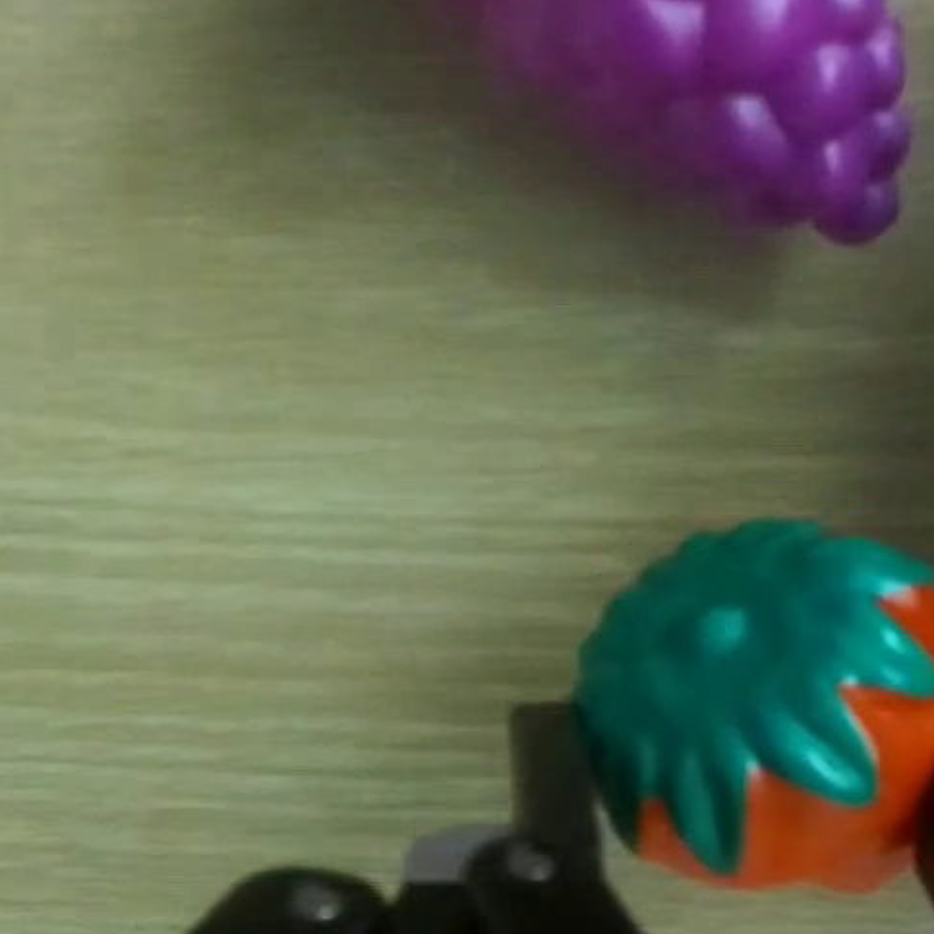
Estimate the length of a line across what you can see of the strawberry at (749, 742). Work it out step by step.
Physical size ≈ 4.2 cm
Endpoints: (712, 879), (810, 523)
Size in pixels = sqrt((810 - 712)^2 + (879 - 523)^2) = 369 px
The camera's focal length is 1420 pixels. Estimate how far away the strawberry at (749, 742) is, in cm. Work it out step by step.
Depth = focal length * physical size / size in pixels = 1420 * 4.2 / 369 = 16.2 cm
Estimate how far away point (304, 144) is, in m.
0.190
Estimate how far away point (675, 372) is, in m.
0.197
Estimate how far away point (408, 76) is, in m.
0.185
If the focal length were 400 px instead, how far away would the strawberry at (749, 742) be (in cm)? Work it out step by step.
Depth = focal length * physical size / size in pixels = 400 * 4.2 / 369 = 4.6 cm
